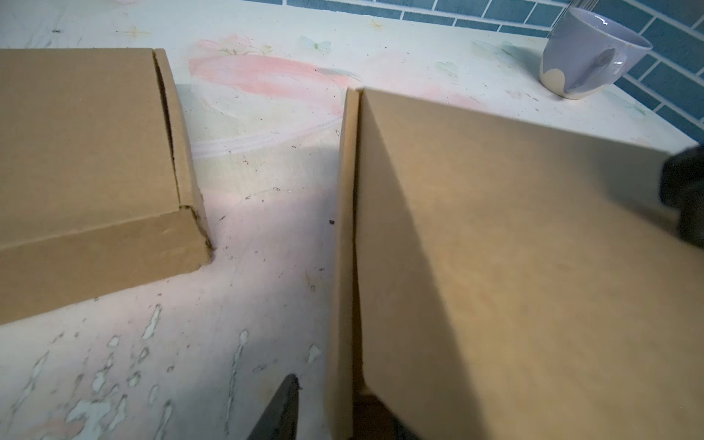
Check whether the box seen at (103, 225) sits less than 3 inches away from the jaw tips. No
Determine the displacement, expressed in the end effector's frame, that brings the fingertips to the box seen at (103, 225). 3.9 inches to the left, 1.8 inches up and 1.4 inches forward
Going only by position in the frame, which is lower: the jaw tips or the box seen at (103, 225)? The jaw tips
